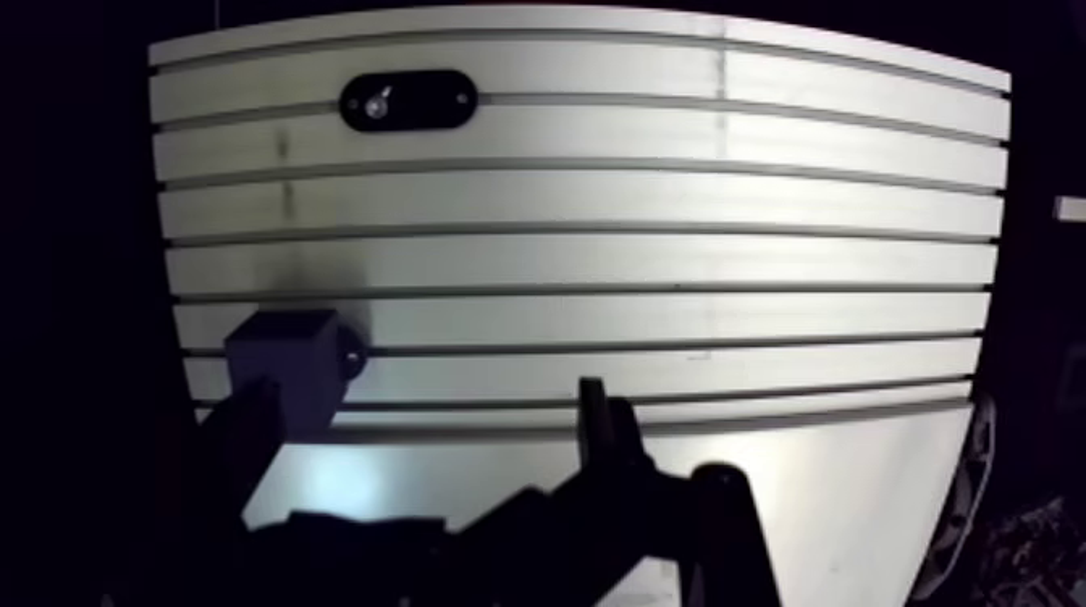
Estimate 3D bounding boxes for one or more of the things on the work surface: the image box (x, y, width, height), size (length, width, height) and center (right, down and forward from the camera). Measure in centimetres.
black oval plate: [339, 69, 139, 63]; [10.3, 4.5, 3.0]; [-9.9, -14.9, 43.0] cm

